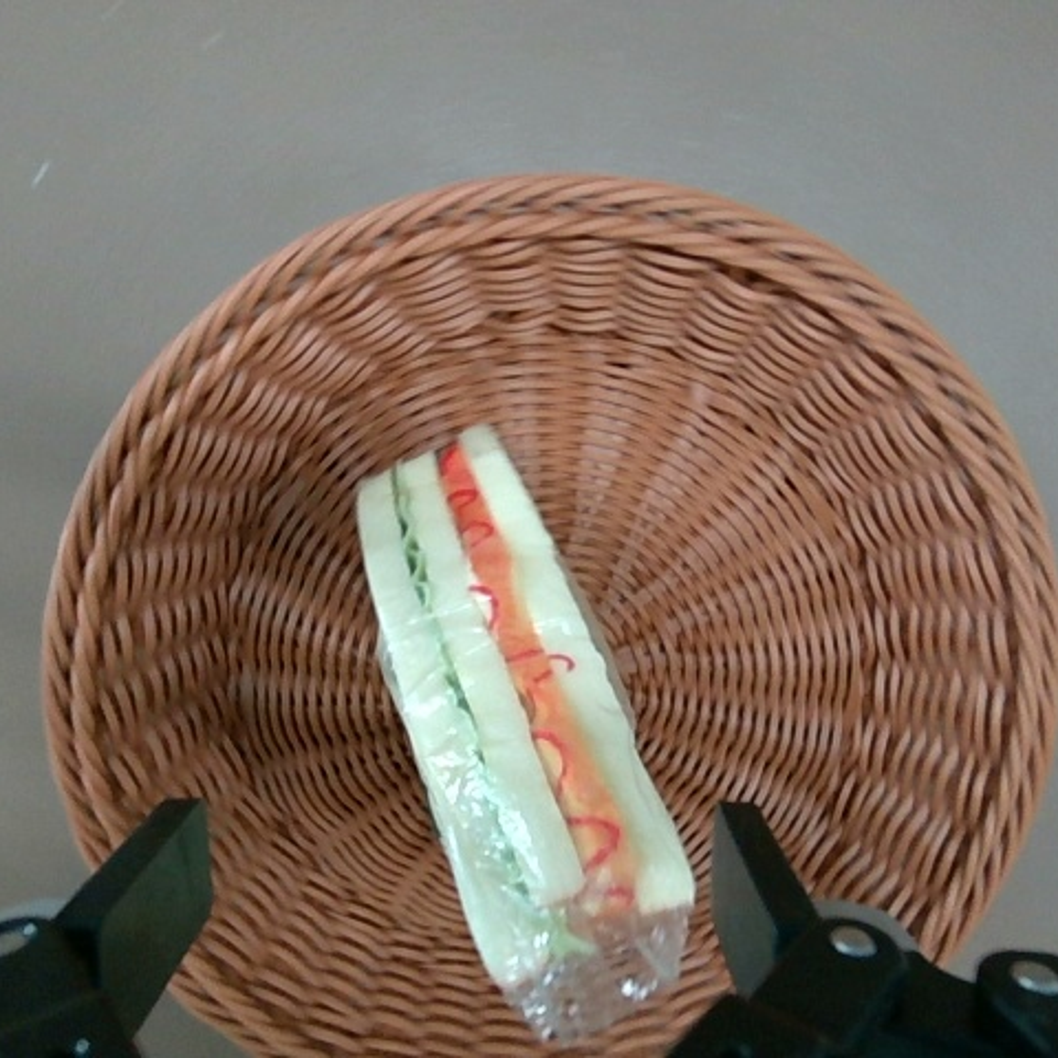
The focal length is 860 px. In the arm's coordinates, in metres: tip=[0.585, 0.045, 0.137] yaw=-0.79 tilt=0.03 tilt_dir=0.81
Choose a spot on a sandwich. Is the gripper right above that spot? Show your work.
Sandwich: at (508, 706)
Spot straight below the gripper: (476, 749)
Gap right in the picture ≈ 0.006 m
Gap up in the picture ≈ 0.008 m
Picture right, in the arm's axes = (cos(yaw), sin(yaw)) = (cos(-0.79), sin(-0.79)) = (0.704, -0.710)
Picture up, in the arm's axes = (-sin(yaw), cos(yaw)) = (0.710, 0.704)
Move = gap right × picture right + gap up × picture up = 0.006 × (0.704, -0.710) + 0.008 × (0.710, 0.704) = (0.010, 0.001) m
Goal = tip + move = (0.585, 0.045) + (0.010, 0.001) = (0.595, 0.046) m
Length of the move = √(0.010² + 0.001²) = 0.010 m
Lined up (within 0.02 m)? 0.010 < 0.02, so yes
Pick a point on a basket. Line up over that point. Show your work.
Basket: at (812, 441)
Spot straight below the gripper: (476, 749)
Gap right in the picture ≈ 0.104 m
Gap up in the picture ≈ 0.066 m
Picture right, in the arm's axes = (cos(yaw), sin(yaw)) = (cos(-0.79), sin(-0.79)) = (0.704, -0.710)
Picture up, in the arm's axes = (-sin(yaw), cos(yaw)) = (0.710, 0.704)
Move = gap right × picture right + gap up × picture up = 0.104 × (0.704, -0.710) + 0.066 × (0.710, 0.704) = (0.120, -0.027) m
Goal = tip + move = (0.585, 0.045) + (0.120, -0.027) = (0.705, 0.018) m
Length of the move = √(0.120² + (-0.027)²) = 0.123 m
Already lined up (within 0.02 m)? 0.123 ≥ 0.02, so no
